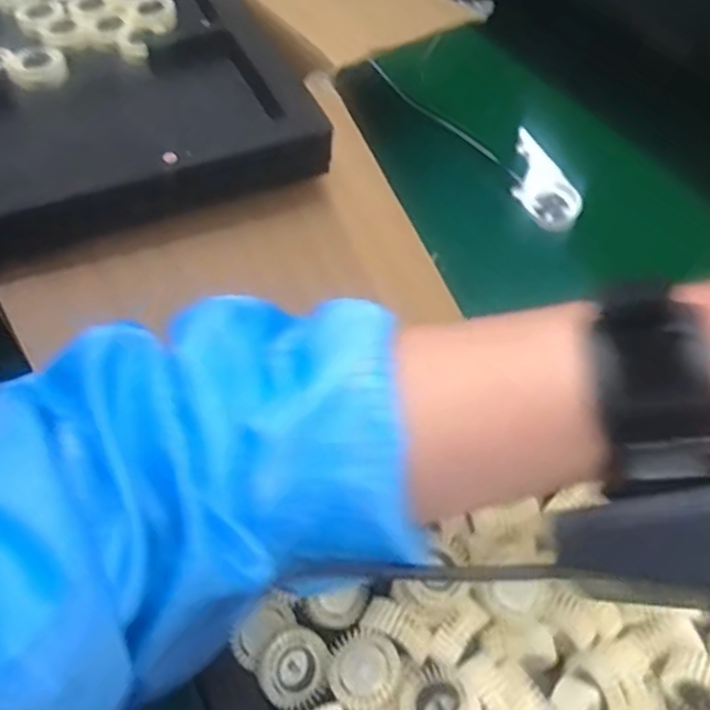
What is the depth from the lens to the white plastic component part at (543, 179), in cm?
58.5
